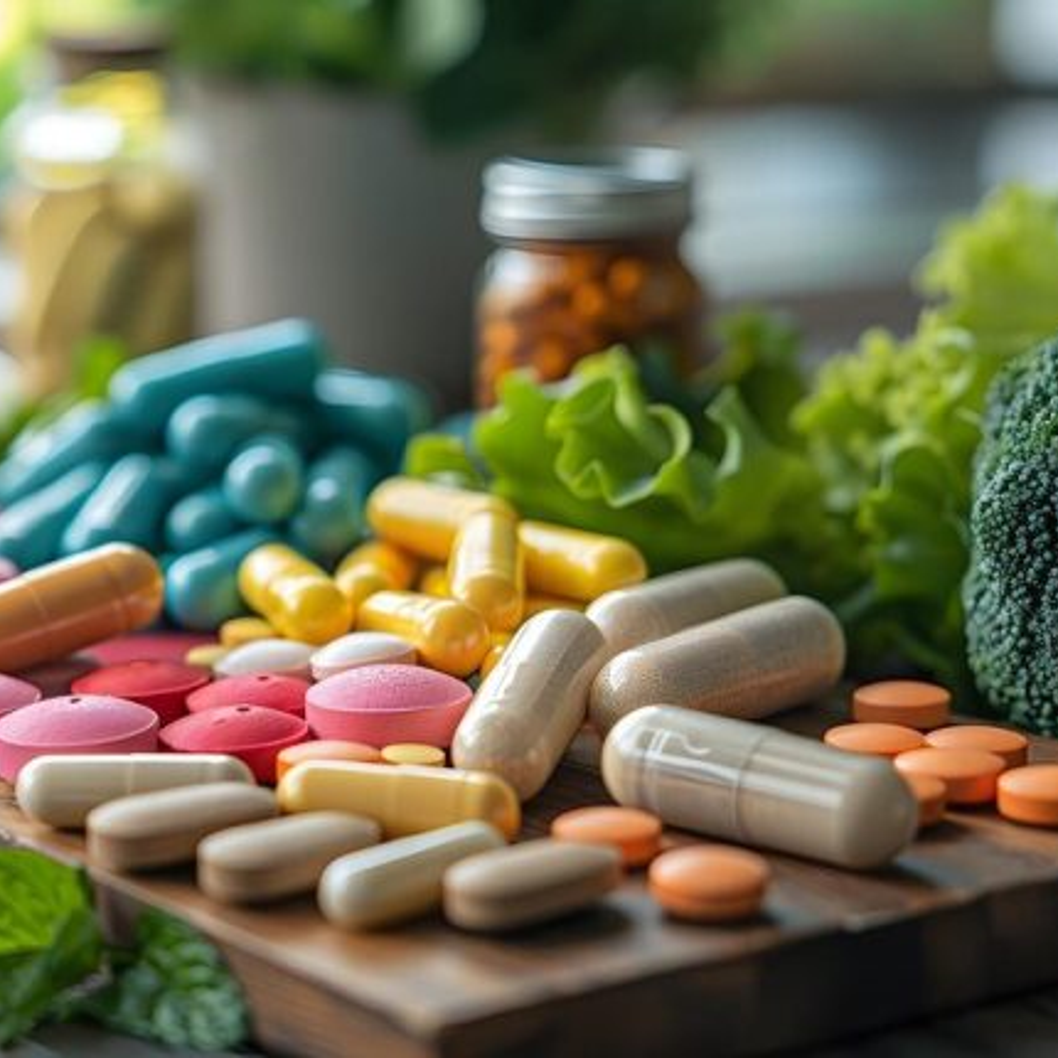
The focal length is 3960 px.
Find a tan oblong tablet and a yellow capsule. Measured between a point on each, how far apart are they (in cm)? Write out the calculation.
Tan oblong tablet: pixel (761, 786), depth ~ 28.7 cm
Yellow capsule: pixel (399, 795), depth ~ 29.1 cm
Difference in the image plane ~ 2.6 cm
Depth difference = 29.1 - 28.7 = 0.4 cm
Total distance = sqrt(difference in the image plane**2 + depth difference**2) = sqrt(2.6**2 + 0.4**2) = 2.6 cm
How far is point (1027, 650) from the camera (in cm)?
32.1
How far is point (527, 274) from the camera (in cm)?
39.1
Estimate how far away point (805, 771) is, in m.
0.286
